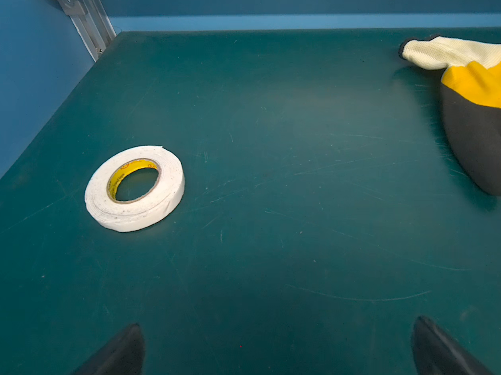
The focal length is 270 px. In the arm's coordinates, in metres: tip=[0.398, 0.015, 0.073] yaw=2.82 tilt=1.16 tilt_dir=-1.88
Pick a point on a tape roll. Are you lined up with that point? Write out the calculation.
Tape roll: pixel (130, 215)
Where the gripper would land if it went straight down: (275, 366)
Gap right in the image: about -0.101 m
Gap up in the image: about 0.085 m
Image right, in the arm's axes = (cos(yaw), sin(yaw)) = (cos(2.82), sin(2.82)) = (-0.949, 0.316)
Image up, in the arm's axes = (-sin(yaw), cos(yaw)) = (-0.316, -0.949)
Move = gap right * image right + gap up * image up = -0.101 * (-0.949, 0.316) + 0.085 * (-0.316, -0.949) = (0.069, -0.113) m
Target = tip + move = (0.398, 0.015) + (0.069, -0.113) = (0.467, -0.098) m
Length of the move = sqrt(0.069^2 + (-0.113)^2) = 0.132 m
Lined up (within 0.02 m)? 0.132 >= 0.02, so no
